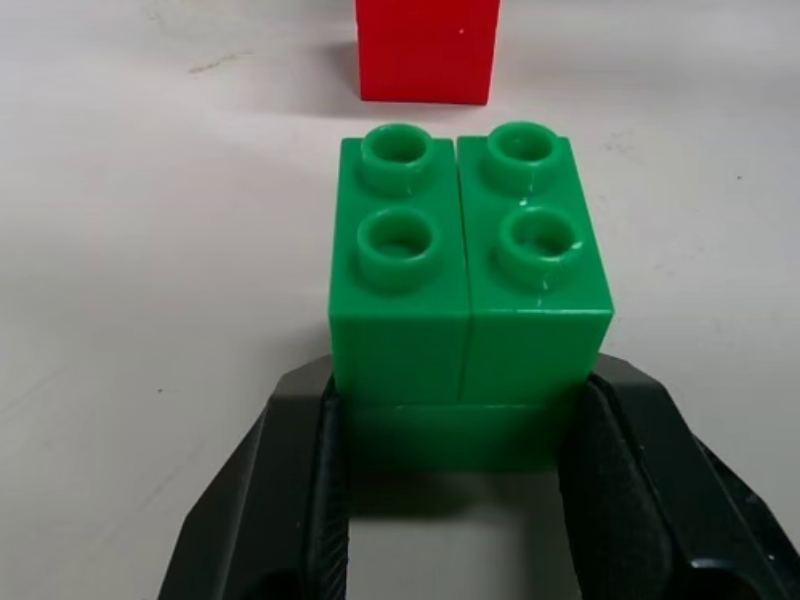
How far off is the green cube at (470, 295) from whoever took this picture? Round it.

The camera is 7 cm from the green cube at (470, 295).

Tell me how long the green cube at (470, 295) is, end to end. Round it.

Looks like 5 cm.

Tell me if the green cube at (470, 295) is wider than 1.5 cm. Return a boolean.

true

